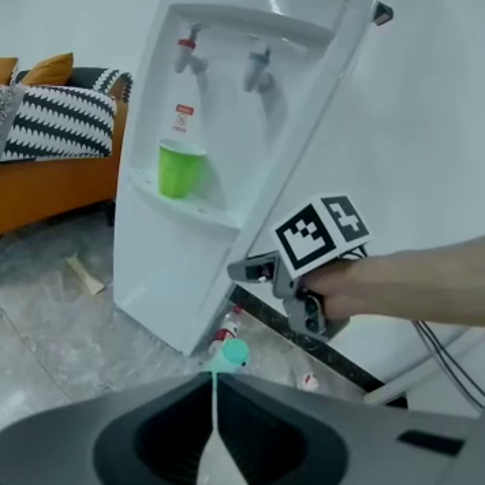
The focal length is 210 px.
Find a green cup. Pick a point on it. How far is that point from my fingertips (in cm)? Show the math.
Where the fingertips would meet: at (230, 367), depth ≈ 11.0 cm
Green cup: at (181, 163), depth ≈ 26.6 cm
Ahead = object depth − fingertip depth = 26.6 − 11.0 = 15.6 cm
Right of the fingertips ≈ -5.7 cm
Down from the fingertips ≈ -20.6 cm
Distance = √(ahead² + right² + down²) = √(15.6² + (-5.7)² + (-20.6)²) = 26.5 cm
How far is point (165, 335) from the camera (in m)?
0.573
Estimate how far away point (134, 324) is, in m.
0.619
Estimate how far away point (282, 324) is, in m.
0.768
